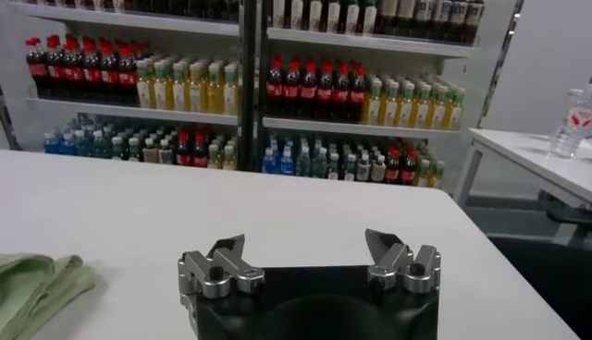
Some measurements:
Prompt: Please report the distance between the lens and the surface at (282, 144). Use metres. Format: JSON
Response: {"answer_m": 1.54}

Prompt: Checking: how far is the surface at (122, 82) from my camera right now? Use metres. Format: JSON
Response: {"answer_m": 1.28}

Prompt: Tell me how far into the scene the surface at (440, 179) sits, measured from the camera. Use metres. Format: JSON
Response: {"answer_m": 1.45}

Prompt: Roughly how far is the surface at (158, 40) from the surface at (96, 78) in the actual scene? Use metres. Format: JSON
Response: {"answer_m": 0.35}

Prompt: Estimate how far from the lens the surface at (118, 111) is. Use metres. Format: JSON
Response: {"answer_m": 1.30}

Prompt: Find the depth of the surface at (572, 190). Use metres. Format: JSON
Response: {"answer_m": 0.78}

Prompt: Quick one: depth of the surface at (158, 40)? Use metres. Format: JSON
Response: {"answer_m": 1.45}

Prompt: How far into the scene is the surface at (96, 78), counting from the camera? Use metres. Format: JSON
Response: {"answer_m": 1.27}

